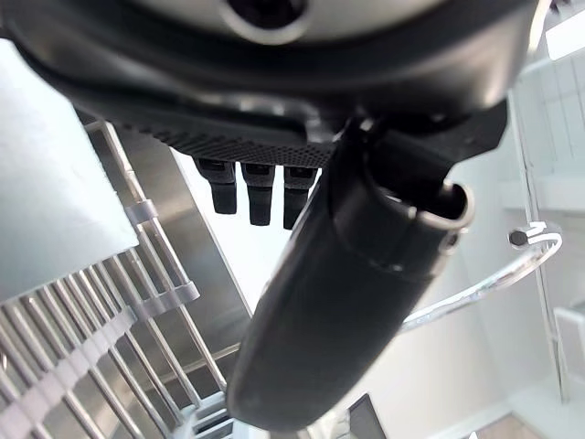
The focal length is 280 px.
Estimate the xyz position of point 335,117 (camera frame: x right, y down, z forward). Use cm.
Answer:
(0.6, -2.1, 5.2)

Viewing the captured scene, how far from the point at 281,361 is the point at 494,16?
0.078 m

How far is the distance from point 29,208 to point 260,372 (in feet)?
0.462

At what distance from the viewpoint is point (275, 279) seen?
67 millimetres

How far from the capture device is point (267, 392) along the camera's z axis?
0.249ft

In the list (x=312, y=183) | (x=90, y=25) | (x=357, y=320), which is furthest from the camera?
(x=312, y=183)

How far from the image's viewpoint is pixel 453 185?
0.200 ft

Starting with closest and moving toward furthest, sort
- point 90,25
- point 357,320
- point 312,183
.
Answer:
point 90,25
point 357,320
point 312,183

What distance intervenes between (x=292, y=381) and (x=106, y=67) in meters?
0.077

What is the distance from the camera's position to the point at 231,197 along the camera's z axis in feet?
0.505

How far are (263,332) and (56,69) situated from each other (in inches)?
2.57

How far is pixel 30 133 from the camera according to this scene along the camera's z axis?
13.9cm

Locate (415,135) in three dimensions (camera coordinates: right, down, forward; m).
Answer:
(0.021, -0.018, 0.053)

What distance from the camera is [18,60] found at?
0.143 meters

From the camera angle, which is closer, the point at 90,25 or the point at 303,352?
the point at 90,25

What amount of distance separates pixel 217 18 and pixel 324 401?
87 mm

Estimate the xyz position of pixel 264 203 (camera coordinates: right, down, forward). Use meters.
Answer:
(-0.023, -0.015, 0.157)

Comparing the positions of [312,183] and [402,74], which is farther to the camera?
[312,183]

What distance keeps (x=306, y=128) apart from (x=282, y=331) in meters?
0.046

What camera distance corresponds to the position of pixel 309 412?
0.078 meters

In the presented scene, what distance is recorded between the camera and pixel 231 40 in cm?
4.2

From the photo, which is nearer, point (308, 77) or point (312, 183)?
point (308, 77)

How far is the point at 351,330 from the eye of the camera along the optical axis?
0.063 metres
